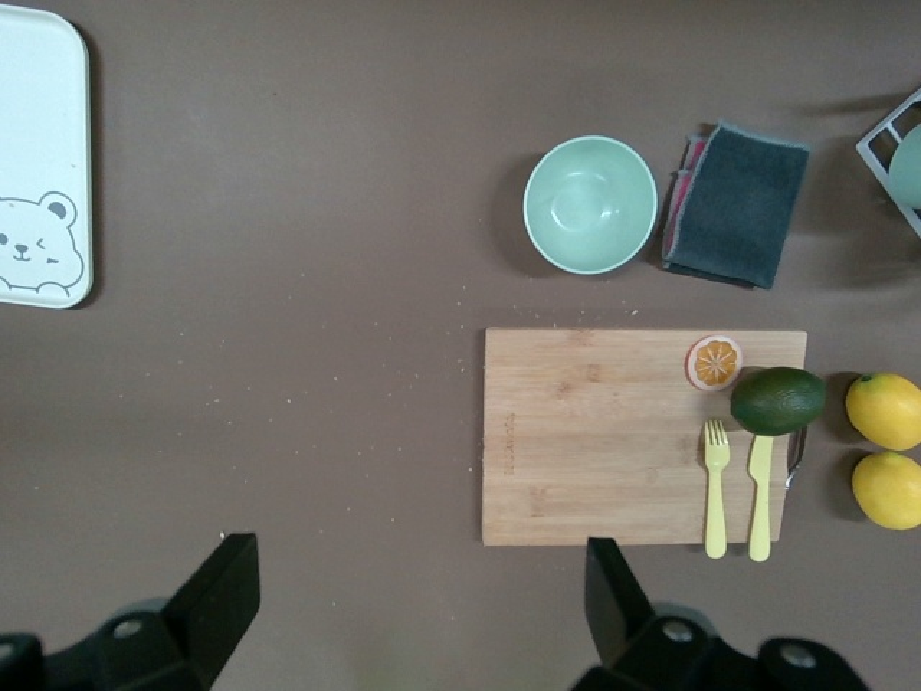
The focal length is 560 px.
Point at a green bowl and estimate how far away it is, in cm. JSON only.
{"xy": [590, 193], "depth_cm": 52.7}
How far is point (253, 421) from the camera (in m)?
0.58
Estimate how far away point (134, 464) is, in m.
0.59
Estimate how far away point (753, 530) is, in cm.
59.9
